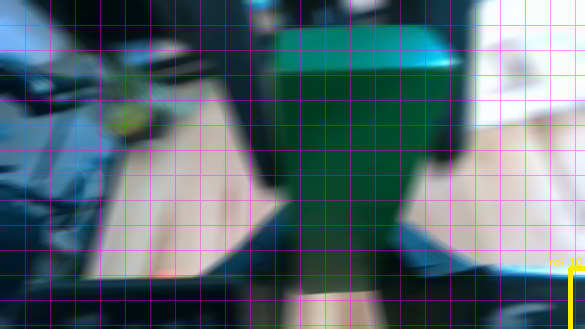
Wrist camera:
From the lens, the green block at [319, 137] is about 5.3 centimeters away.
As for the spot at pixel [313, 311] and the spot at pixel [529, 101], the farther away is the spot at pixel [529, 101].
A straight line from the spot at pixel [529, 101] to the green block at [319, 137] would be 46.1 centimeters long.
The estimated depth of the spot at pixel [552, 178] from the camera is 34.2 centimeters.
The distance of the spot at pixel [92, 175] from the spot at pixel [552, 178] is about 215.5 centimeters.
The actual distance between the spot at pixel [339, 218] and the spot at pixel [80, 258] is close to 53.5 centimeters.
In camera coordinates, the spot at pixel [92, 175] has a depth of 182.4 centimeters.
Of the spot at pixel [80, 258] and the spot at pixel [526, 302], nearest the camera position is the spot at pixel [526, 302].
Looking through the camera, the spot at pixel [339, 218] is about 6.8 centimeters away.
